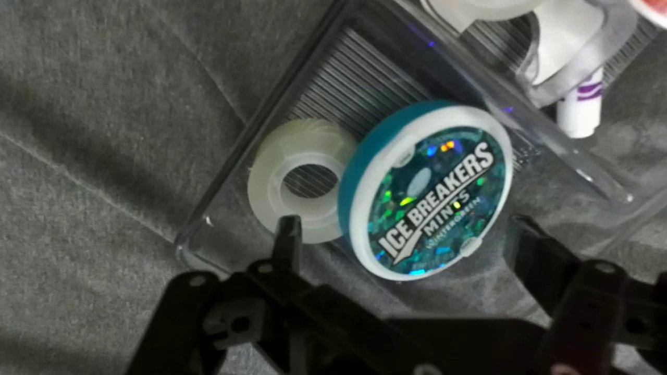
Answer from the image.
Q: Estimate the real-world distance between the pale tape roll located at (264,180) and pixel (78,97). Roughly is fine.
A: 89 millimeters
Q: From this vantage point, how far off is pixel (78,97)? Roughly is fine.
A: 170 millimeters
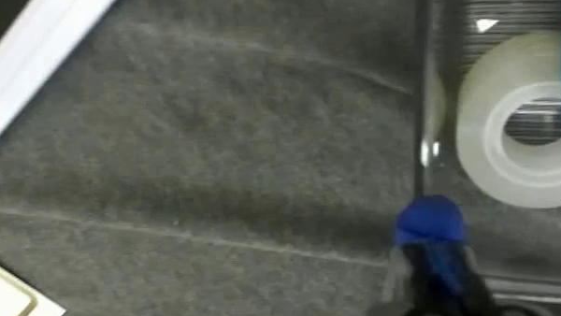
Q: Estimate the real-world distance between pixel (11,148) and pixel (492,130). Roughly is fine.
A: 197 millimeters
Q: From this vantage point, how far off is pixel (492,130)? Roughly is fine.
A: 232 millimeters
